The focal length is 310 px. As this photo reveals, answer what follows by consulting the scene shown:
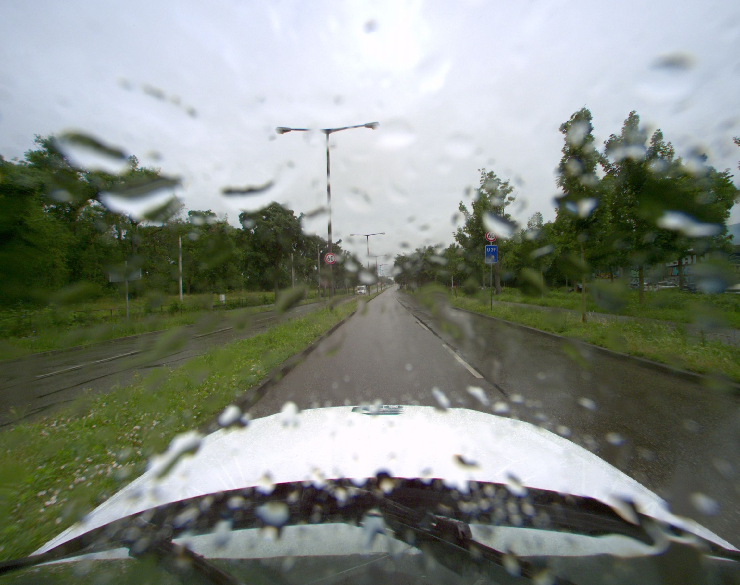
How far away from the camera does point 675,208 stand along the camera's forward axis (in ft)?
39.7

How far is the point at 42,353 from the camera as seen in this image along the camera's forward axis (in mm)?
9904

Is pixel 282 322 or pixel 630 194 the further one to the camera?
pixel 630 194

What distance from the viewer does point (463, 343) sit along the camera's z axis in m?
8.28

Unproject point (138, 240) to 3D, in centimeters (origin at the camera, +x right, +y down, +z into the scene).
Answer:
(-3078, -683, 4198)

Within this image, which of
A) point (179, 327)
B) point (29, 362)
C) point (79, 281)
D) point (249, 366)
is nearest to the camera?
point (249, 366)

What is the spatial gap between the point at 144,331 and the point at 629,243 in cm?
2229

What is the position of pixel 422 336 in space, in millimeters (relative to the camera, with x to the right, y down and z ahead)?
(1601, 1311, 9576)

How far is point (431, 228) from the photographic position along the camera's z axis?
16829mm

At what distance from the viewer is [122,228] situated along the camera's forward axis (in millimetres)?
33753

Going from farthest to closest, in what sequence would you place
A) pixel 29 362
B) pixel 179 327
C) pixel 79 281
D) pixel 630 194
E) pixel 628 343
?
1. pixel 79 281
2. pixel 179 327
3. pixel 630 194
4. pixel 29 362
5. pixel 628 343

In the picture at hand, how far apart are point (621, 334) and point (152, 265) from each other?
156 ft

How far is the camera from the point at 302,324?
445 inches

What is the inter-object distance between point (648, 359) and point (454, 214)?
11.8 m

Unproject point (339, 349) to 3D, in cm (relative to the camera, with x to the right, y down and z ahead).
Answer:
(-75, 138, 773)

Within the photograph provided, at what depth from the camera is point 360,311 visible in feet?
66.5

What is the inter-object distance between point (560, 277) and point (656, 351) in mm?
61054

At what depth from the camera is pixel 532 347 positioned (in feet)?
25.0

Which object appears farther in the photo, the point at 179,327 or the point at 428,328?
the point at 179,327

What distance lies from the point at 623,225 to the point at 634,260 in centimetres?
162

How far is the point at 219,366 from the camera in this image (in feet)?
18.2

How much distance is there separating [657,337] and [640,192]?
10115 millimetres

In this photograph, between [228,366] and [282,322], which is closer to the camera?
[228,366]
